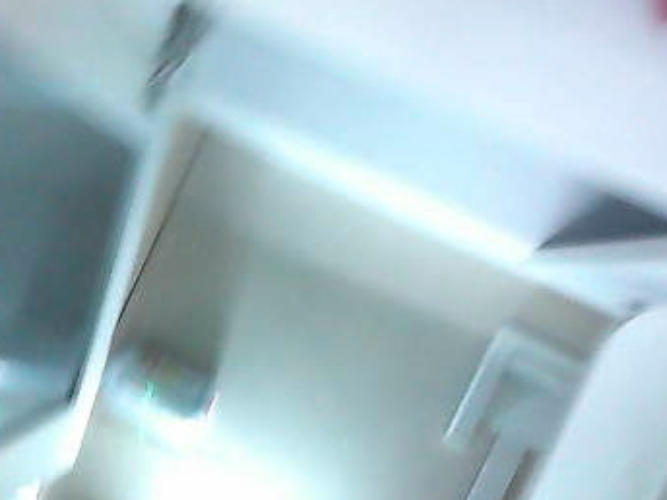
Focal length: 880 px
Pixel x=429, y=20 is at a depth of 46.0 cm.
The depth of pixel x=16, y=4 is 46.2 cm.
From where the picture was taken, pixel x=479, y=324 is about 92.3 cm away.
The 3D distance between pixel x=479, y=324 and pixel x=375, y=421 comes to 14.7 cm.
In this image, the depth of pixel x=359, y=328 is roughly 93.2 cm.
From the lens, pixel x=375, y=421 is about 93.2 cm away.
